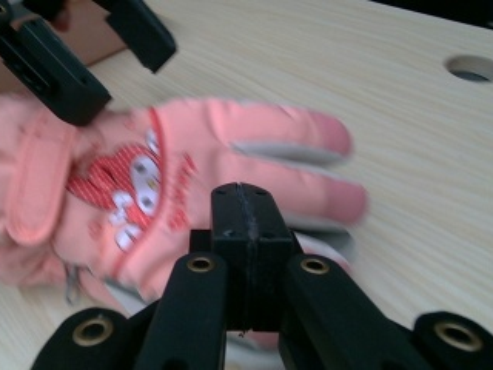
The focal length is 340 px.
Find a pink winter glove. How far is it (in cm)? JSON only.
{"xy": [85, 196], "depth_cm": 15.9}
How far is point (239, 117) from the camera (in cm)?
15.5
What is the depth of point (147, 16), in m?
0.185
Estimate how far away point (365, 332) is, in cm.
5.2
